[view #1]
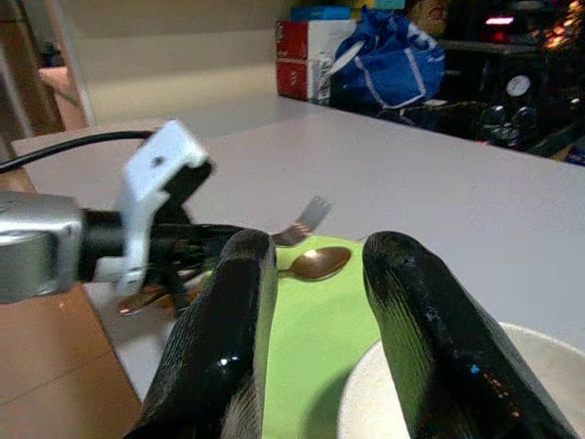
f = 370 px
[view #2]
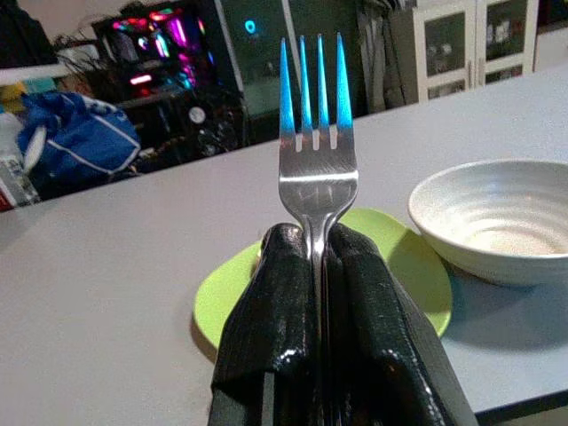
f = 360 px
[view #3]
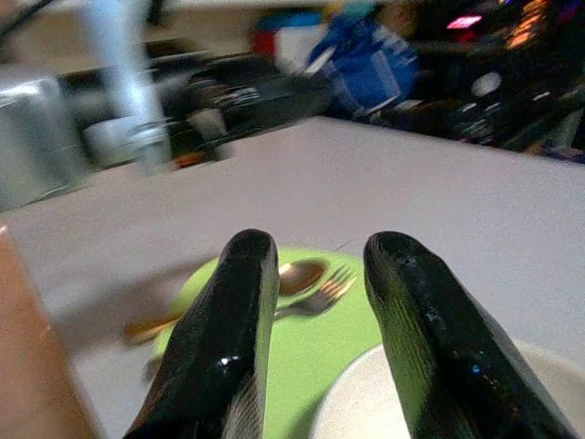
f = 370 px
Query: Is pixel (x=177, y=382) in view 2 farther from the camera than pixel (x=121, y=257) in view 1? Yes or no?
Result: Yes
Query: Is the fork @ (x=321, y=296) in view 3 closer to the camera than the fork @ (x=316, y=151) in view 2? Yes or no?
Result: No
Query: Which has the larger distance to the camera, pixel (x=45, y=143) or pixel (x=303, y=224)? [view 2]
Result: Pixel (x=45, y=143)
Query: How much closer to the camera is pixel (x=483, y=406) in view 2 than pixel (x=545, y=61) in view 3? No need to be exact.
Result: 76 centimetres
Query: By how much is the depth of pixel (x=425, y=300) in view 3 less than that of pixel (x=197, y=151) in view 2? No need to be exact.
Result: 96 centimetres
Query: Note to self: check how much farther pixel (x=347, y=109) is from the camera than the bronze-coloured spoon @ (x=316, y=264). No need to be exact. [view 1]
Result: 66 centimetres
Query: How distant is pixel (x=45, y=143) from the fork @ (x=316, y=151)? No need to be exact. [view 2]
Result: 99 centimetres
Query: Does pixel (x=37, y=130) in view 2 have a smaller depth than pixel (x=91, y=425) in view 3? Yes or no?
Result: No
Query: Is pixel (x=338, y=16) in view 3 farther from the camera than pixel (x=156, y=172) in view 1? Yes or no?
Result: Yes
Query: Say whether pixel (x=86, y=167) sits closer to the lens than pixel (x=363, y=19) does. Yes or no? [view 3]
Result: Yes
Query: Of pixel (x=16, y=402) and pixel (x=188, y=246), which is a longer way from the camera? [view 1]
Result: Pixel (x=16, y=402)
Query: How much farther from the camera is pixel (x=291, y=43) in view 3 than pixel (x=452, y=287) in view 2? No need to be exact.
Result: 74 centimetres
